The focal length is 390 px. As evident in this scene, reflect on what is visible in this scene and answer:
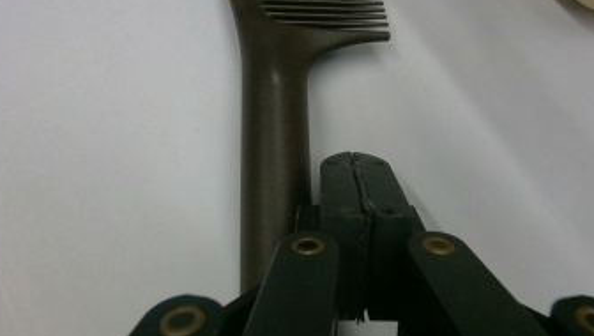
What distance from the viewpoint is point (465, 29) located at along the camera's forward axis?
4.80 inches

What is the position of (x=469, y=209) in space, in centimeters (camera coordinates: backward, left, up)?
(-10.9, -5.0, -1.2)

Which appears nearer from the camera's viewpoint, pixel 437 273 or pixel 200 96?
pixel 437 273

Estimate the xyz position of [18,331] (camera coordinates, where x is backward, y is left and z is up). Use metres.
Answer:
(-0.106, 0.073, -0.043)

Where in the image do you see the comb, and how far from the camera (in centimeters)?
(276,117), 10.5 centimeters

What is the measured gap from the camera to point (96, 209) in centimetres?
11.2

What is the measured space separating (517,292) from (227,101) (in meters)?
0.101

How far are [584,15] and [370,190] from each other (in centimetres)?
10.8

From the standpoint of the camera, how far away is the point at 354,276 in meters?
0.072

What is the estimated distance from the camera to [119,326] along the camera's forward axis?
0.106 m

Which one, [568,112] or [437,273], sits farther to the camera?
[568,112]

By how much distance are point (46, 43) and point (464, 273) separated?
135 mm

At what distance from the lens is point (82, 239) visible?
0.110 meters

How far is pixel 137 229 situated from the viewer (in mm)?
111

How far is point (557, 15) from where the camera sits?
0.122 metres

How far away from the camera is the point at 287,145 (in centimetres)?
9.3

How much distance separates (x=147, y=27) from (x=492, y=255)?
0.413ft
